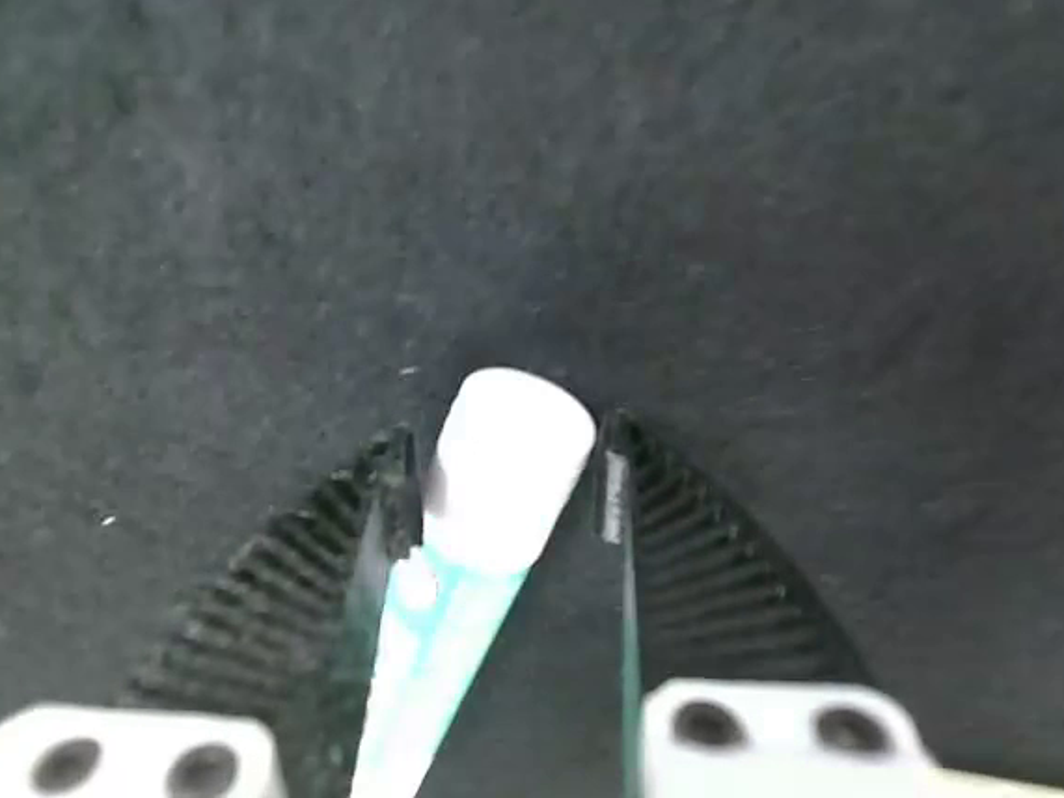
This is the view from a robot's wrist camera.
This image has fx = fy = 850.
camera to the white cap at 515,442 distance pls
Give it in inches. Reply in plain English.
In this image, the depth of the white cap at 515,442 is roughly 4.7 inches.
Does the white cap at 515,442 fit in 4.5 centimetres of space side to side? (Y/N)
Y
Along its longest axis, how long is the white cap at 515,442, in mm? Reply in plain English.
Tip to tip, the white cap at 515,442 measures about 30 millimetres.
